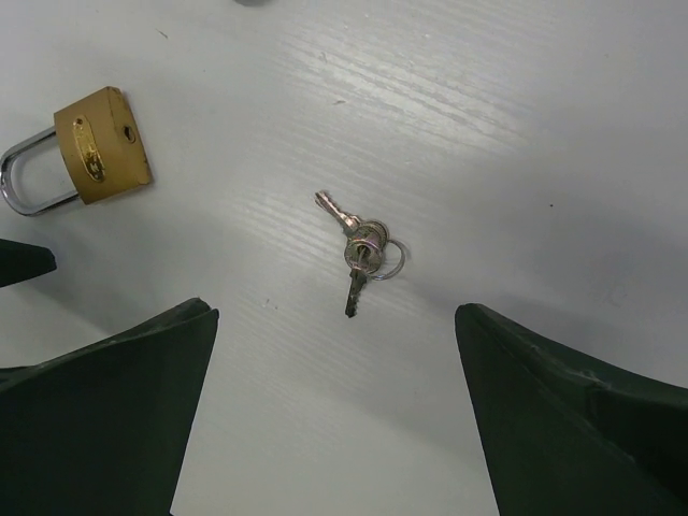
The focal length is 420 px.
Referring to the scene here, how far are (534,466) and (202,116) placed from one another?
218mm

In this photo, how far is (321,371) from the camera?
238 mm

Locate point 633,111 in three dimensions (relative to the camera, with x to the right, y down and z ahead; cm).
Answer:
(11.9, -5.8, 16.9)

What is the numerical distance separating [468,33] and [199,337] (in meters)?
0.165

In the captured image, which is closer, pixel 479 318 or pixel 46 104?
pixel 479 318

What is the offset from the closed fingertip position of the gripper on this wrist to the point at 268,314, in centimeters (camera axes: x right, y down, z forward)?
(-3.9, 1.5, 9.2)

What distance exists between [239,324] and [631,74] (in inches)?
8.84

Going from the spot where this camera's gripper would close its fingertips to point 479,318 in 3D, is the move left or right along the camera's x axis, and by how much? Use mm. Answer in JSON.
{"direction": "right", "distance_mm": 44}

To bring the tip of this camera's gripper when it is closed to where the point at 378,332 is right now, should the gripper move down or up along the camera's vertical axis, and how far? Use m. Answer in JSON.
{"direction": "down", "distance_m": 0.022}

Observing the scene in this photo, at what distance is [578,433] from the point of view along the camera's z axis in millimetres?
75

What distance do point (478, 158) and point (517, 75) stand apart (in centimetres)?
3.7

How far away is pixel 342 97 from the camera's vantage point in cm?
20.4

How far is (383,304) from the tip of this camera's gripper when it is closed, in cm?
7.4

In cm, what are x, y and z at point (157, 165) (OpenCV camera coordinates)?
(-10.7, -5.2, 24.4)

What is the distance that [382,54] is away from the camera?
7.66 inches

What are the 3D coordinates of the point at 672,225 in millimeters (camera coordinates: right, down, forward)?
(137, -12, 173)

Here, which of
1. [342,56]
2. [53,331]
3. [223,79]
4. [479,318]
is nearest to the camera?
[479,318]

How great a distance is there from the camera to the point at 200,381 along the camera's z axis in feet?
0.446

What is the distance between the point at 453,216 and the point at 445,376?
0.082m

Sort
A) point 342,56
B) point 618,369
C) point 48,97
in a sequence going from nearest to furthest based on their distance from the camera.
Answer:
point 618,369 < point 342,56 < point 48,97

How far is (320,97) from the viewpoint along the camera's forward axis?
0.207 metres

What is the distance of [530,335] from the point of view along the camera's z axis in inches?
4.16

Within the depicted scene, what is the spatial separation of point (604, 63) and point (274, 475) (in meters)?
0.279

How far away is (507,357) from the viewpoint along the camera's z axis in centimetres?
10.5

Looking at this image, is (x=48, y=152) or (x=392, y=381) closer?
(x=392, y=381)

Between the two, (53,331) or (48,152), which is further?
(53,331)

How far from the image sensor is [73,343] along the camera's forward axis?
0.969 feet
